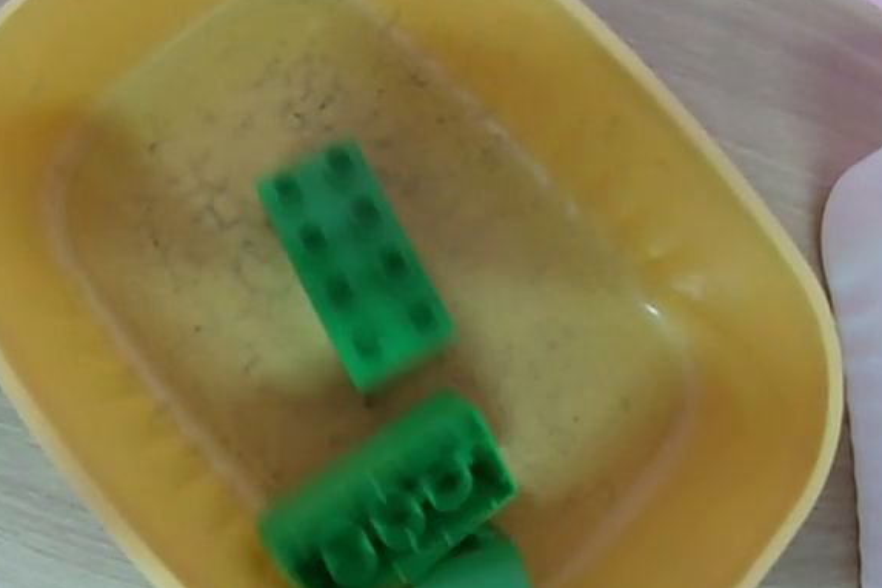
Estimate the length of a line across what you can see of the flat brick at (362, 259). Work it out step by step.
Actual span: about 3.1 cm
Edges: (305, 290), (407, 237)
Span in pixels = sqrt((407 - 305)^2 + (290 - 237)^2) = 115 px
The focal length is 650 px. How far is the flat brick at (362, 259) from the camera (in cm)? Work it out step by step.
Distance = focal length * actual span / span in pixels = 650 * 3.1 / 115 = 17.5 cm
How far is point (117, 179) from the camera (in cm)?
18.2
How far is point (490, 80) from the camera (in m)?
0.191
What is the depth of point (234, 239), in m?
0.187
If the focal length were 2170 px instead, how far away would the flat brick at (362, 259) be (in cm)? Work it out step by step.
Distance = focal length * actual span / span in pixels = 2170 * 3.1 / 115 = 58.5 cm
